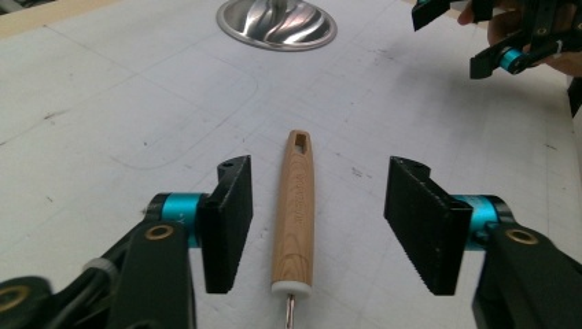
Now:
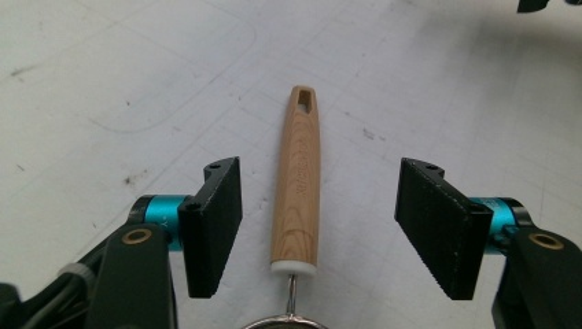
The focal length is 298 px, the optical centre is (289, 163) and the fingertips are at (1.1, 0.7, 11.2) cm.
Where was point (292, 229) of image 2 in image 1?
[290, 253]
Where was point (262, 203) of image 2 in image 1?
[263, 232]
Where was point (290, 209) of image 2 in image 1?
[288, 236]
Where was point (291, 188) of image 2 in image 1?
[289, 218]
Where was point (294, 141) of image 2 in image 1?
[291, 178]
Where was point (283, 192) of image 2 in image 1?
[282, 222]
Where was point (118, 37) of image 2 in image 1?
[138, 86]
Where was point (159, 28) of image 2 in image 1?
[174, 78]
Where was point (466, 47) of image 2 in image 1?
[440, 97]
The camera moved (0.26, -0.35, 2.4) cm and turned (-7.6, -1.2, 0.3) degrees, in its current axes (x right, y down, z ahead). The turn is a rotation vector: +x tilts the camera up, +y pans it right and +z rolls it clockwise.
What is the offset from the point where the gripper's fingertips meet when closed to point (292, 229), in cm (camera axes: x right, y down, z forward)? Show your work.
In image 1: (290, 253)
Lens distortion: small
Without the rotation = (290, 253) rotated by (7.6, 1.2, -0.3) degrees = (296, 211)
Parallax in y = 211 - 229 = -18 px
Pixels from centre = 211 - 163 = 48 px
Depth = (focal length * move down - pixels from centre * move ahead) / parallax = (298 * (-0.35) - 48 * 2.4) / (-18) = (-104.3 - 115.2) / (-18) = -219.5 / (-18) = 12.2 cm
Right of the camera = (x - centre x) * depth / focal length = (292 - 289) * 12.2 / 298 = 0.1 cm
Down from the camera = (y - centre y) * depth / focal length = (229 - 163) * 12.2 / 298 = 2.7 cm
Offset = (right, down, depth) - fingertips = (0.1, 2.7, 12.2) - (1.1, 0.7, 11.2) = (-1.0, 2.0, 1.0) cm
If I closed now, would that point be between the fingertips? no
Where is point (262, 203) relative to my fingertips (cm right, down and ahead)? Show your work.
In image 1: (263, 232)
Lens distortion: small, but the parallax is too slight for a reliable depth
Depth ~ 15.7 cm
Right of the camera = (x - centre x) * depth / focal length = (262 - 289) * 15.7 / 298 = -1.4 cm
Down from the camera = (y - centre y) * depth / focal length = (203 - 163) * 15.7 / 298 = 2.1 cm
Offset = (right, down, depth) - fingertips = (-1.4, 2.1, 15.7) - (1.1, 0.7, 11.2) = (-2.5, 1.4, 4.5) cm
If I closed now, would that point be between the fingertips? no
